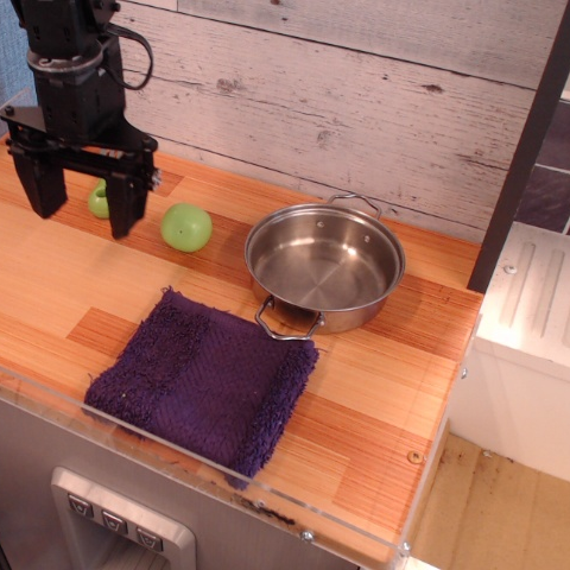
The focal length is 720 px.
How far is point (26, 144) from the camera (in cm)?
42.7
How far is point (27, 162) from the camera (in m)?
0.427
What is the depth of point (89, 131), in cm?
40.0
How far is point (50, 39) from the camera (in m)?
0.366
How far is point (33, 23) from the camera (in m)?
0.361
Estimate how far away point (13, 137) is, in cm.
43.6
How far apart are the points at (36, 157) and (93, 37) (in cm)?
8.4
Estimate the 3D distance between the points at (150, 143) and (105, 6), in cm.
7.4
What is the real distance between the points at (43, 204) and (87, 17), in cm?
12.8
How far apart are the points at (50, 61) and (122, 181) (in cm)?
7.3
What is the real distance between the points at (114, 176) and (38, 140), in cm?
6.4
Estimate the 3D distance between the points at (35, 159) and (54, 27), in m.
0.090
